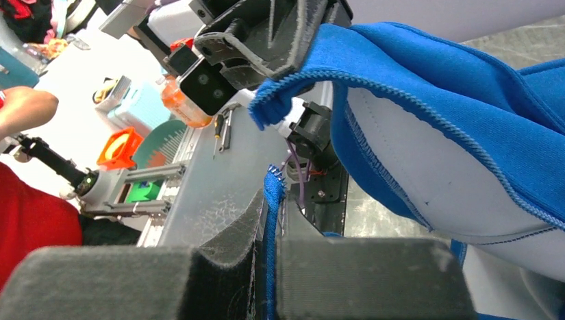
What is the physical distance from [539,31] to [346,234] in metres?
0.53

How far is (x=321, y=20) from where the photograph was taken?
153 mm

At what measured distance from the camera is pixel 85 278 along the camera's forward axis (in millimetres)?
32

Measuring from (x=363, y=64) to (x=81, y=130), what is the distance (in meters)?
2.84

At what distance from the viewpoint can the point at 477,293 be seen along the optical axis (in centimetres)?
38.9

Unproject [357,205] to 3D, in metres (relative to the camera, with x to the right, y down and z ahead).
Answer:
(0.140, 0.084, 0.548)

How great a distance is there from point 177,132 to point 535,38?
4.369 feet

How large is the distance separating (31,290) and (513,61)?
71.6 centimetres

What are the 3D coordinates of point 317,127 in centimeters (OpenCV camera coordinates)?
(6.2, -5.8, 52.2)

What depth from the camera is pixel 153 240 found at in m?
0.79

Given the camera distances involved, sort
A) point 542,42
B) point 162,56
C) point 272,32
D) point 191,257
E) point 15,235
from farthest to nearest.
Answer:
point 15,235, point 542,42, point 162,56, point 272,32, point 191,257

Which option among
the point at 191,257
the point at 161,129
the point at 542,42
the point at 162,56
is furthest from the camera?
the point at 161,129

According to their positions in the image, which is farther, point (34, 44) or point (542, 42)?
point (34, 44)

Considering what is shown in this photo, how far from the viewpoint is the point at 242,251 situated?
7.2 centimetres

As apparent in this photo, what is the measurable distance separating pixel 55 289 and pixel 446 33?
77.0 cm

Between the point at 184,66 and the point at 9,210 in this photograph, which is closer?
the point at 184,66

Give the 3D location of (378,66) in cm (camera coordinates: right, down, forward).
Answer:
(4.4, -4.2, 13.4)

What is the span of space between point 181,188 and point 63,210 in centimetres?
43.0

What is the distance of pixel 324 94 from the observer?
73.9 cm

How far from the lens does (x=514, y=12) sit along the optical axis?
1.869 feet

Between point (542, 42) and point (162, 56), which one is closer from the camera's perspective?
point (162, 56)

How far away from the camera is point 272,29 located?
0.16 metres

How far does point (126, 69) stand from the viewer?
2648 millimetres
